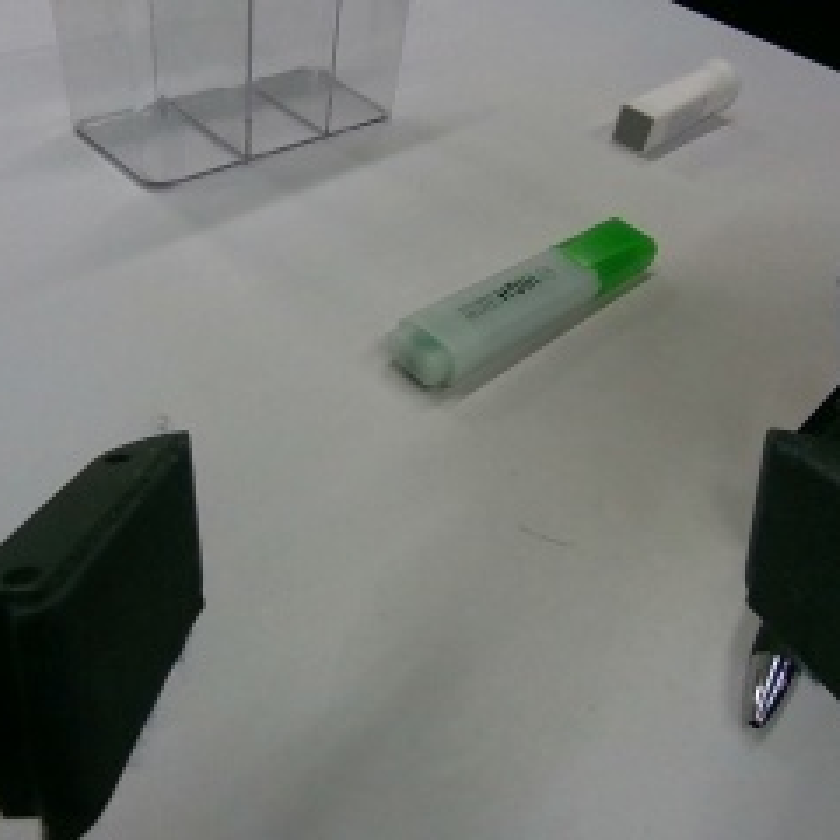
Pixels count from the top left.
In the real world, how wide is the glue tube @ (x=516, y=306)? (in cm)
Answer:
~2.4 cm.
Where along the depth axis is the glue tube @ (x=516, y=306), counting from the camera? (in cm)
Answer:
~24.0 cm.
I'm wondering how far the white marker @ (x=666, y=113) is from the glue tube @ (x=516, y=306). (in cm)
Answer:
~17.7 cm.
